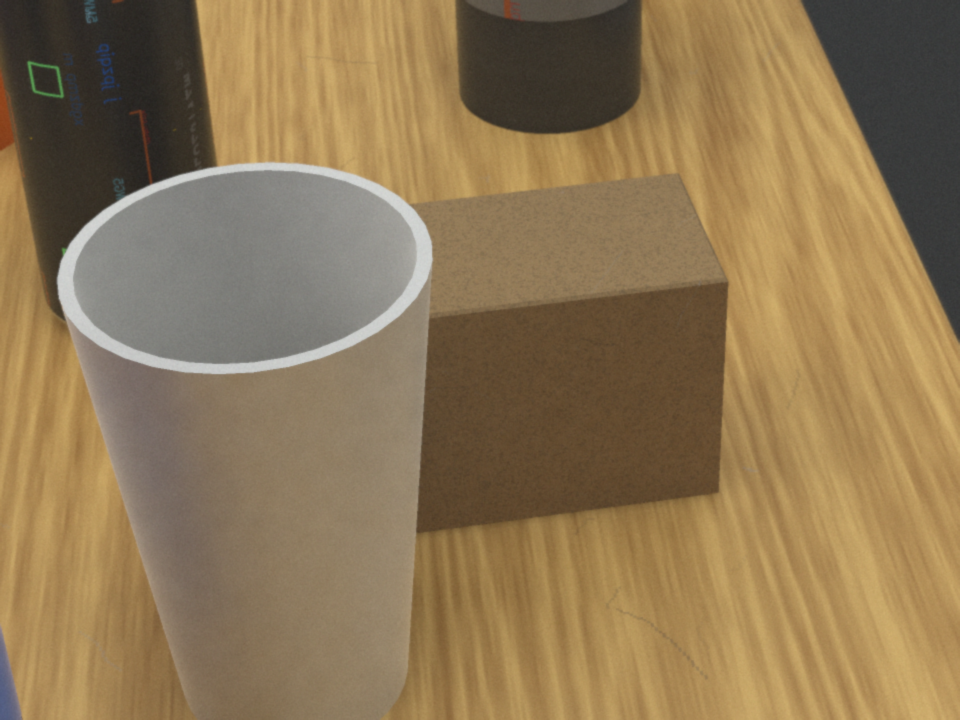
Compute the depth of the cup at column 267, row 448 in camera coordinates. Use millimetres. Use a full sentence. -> The estimated depth of the cup at column 267, row 448 from the camera is 392 millimeters.
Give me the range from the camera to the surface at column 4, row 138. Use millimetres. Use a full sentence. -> The distance between the lens and the surface at column 4, row 138 is 664 millimeters.
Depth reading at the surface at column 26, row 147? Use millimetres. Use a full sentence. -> The surface at column 26, row 147 has a depth from the camera of 549 millimeters.
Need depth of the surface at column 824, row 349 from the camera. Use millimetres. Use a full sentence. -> The distance from the camera to the surface at column 824, row 349 is 566 millimeters.
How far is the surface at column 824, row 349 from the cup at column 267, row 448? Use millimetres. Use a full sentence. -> From the surface at column 824, row 349 to the cup at column 267, row 448 it is 220 millimeters.
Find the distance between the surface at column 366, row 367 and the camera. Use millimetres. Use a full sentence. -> Along the camera's viewing axis, the surface at column 366, row 367 is 390 millimeters out.
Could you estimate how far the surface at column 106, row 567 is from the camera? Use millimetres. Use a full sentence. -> The surface at column 106, row 567 sits 505 millimeters from the camera.
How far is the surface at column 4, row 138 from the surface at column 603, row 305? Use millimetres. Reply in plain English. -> Straight-line distance, the surface at column 4, row 138 to the surface at column 603, row 305: 265 millimeters.
